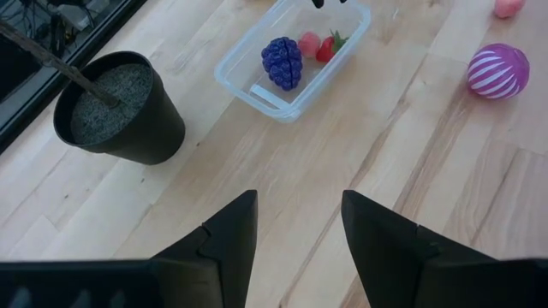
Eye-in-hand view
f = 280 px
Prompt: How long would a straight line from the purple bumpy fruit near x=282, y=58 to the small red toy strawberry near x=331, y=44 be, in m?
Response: 0.064

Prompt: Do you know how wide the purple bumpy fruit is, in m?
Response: 0.046

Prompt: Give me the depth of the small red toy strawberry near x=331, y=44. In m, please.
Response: 0.335

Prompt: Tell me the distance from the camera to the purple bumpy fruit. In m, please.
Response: 0.325

